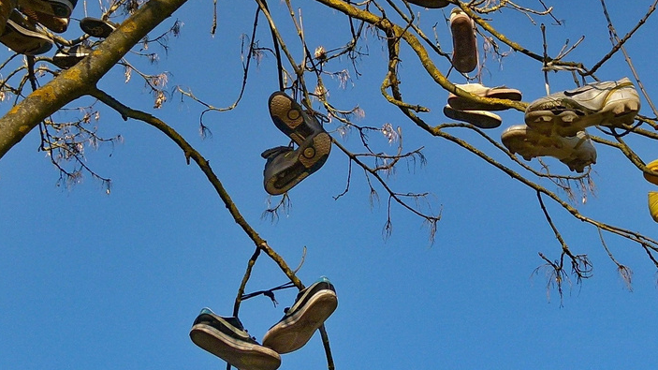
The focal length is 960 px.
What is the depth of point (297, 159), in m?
3.71
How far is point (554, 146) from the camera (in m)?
3.24
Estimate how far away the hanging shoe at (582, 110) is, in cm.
284.2
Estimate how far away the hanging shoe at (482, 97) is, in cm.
335.7
